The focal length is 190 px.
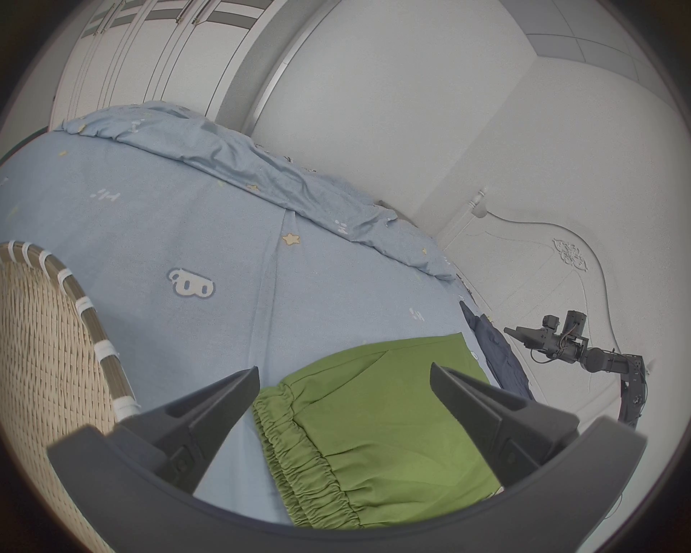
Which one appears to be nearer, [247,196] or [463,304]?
[247,196]

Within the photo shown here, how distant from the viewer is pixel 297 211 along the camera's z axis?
0.405m

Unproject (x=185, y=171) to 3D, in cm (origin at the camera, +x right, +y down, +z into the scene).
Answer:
(-32.6, -21.6, 27.6)

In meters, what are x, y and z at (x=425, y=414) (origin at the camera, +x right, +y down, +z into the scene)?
(0.099, 0.170, 0.188)

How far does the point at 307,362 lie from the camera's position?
0.577 ft

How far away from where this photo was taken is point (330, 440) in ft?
0.390

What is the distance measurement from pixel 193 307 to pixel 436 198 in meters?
1.794

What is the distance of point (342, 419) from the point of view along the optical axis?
0.455 ft

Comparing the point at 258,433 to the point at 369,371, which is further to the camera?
the point at 369,371

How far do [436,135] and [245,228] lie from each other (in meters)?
1.686

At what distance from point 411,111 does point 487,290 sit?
4.460 feet

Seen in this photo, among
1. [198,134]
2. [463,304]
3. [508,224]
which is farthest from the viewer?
[508,224]

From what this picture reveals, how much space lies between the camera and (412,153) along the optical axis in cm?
129.7

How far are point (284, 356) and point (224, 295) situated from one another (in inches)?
3.46

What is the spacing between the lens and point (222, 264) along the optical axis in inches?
7.74

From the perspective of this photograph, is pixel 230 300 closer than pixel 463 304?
Yes

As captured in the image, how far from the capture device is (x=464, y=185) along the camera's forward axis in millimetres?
1236

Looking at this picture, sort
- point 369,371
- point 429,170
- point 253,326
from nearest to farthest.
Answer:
1. point 253,326
2. point 369,371
3. point 429,170

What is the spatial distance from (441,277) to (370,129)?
1.173 meters

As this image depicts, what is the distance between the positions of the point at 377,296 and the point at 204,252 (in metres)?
0.287

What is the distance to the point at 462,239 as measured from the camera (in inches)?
43.83

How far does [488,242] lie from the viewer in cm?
94.6

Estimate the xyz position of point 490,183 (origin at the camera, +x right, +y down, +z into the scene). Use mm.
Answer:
(1026, -661, 1025)
